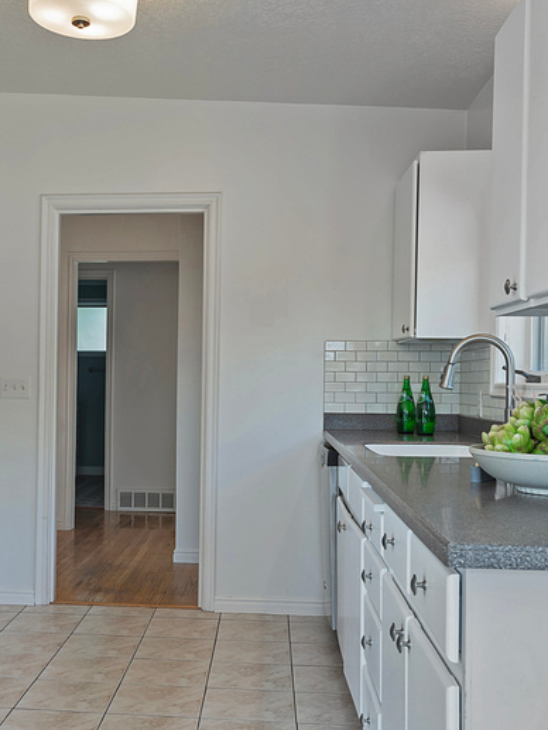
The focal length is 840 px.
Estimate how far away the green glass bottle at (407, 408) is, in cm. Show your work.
Endpoints: (405, 376), (408, 434)
True size ≈ 27.7 cm
Size in pixels = √((408 − 405)² + (434 − 376)²) = 58 px
Depth = focal length × true size / size in pixels = 840 × 27.7 / 58 = 401.2 cm
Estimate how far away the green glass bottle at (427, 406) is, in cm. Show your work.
Endpoints: (426, 376), (426, 436)
True size ≈ 27.9 cm
Size in pixels = 436 − 376 = 60 px
Depth = focal length × true size / size in pixels = 840 × 27.9 / 60 = 390.6 cm
